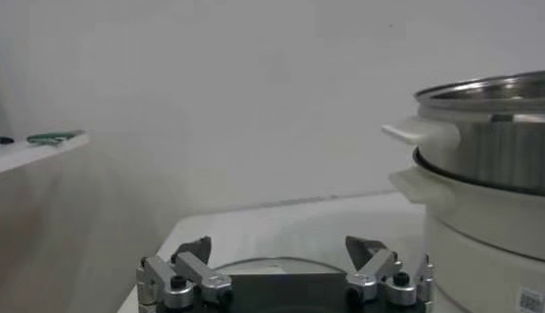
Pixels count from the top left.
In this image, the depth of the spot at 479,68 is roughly 64.2cm.
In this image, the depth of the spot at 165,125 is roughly 68.4cm.
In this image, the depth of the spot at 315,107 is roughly 66.8cm.
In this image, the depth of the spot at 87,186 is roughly 72.0cm.
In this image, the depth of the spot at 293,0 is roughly 62.3cm.
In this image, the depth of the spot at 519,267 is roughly 27.4cm.
